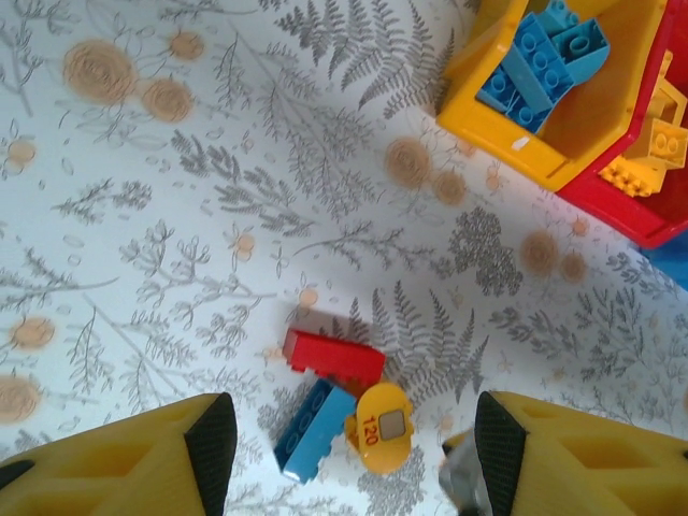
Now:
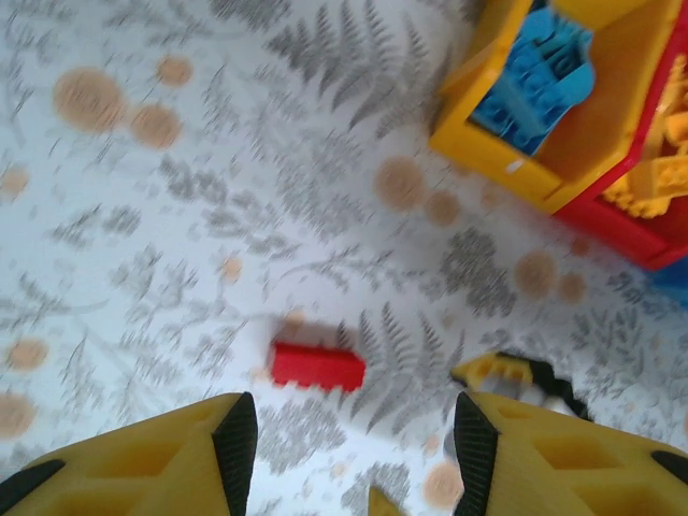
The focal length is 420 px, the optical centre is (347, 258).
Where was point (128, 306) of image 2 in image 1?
[139, 284]
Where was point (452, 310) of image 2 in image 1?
[461, 288]
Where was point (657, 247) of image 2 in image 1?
[655, 224]
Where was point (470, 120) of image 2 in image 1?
[477, 98]
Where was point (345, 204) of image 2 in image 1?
[356, 182]
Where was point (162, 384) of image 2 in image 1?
[174, 365]
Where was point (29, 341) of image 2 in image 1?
[35, 320]
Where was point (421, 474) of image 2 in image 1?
[436, 456]
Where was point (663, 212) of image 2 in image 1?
[658, 189]
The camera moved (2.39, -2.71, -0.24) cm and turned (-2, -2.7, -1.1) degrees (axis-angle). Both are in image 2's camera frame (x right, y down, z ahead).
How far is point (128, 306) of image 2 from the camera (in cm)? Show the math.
Same point in image 1: (139, 284)
Lens distortion: small
With the camera's turn undone = (139, 284) rotated by (2, 2.7, 1.1) degrees = (163, 265)
Shift in y = 265 − 306 = -41 px
Pixels from centre = 265 − 258 = 7 px
Depth = (focal length × move down − pixels from centre × move ahead) ÷ shift = (420 × (-2.71) − 7 × (-0.24)) ÷ (-41) = (-1138.2 − (-1.68)) ÷ (-41) = -1136.52 ÷ (-41) = 27.7 cm
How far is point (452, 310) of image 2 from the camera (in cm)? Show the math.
Same point in image 1: (461, 288)
Lens distortion: small
With the camera's turn undone = (461, 288) rotated by (2, 2.7, 1.1) degrees = (482, 276)
Shift in y = 276 − 310 = -34 px
Pixels from centre = 276 − 258 = 18 px
Depth = (focal length × move down − pixels from centre × move ahead) ÷ shift = (420 × (-2.71) − 18 × (-0.24)) ÷ (-34) = (-1138.2 − (-4.32)) ÷ (-34) = -1133.88 ÷ (-34) = 33.3 cm
